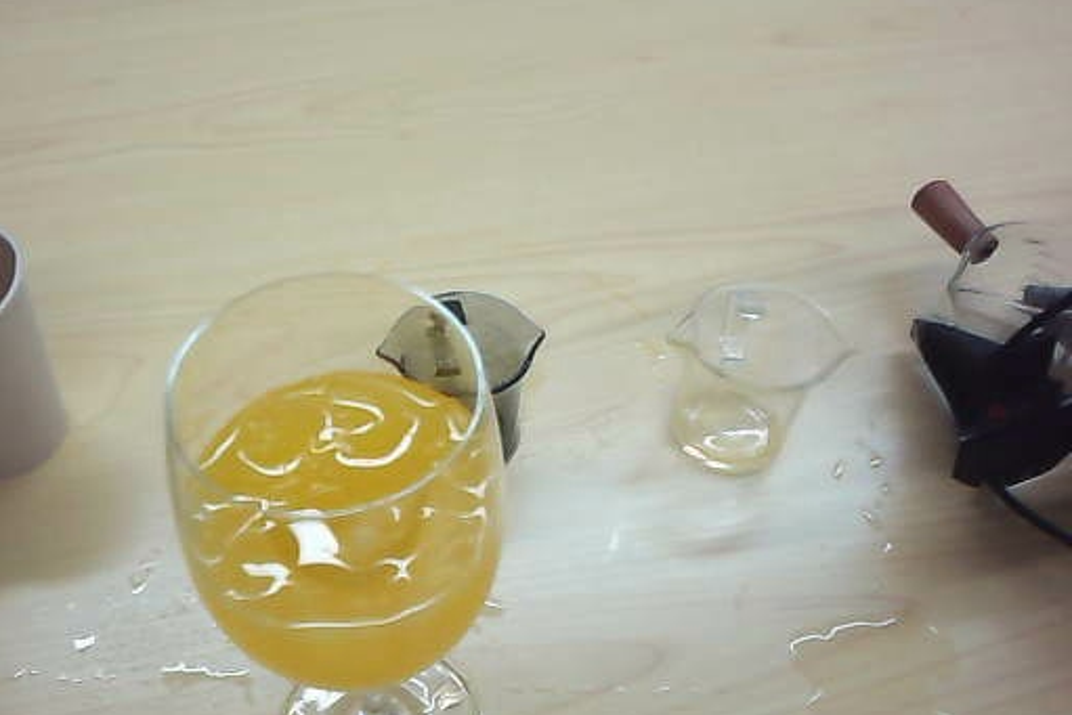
Q: How wide do my fingers need to spread to hold the measuring cup located at (758, 342)? Answer in mm.
A: 70 mm
Q: How far is the measuring cup located at (758, 342) from the juice located at (342, 573)? Answer in mm.
A: 327 mm
Q: Say the depth of the juice located at (342, 573). Answer in mm.
A: 202 mm
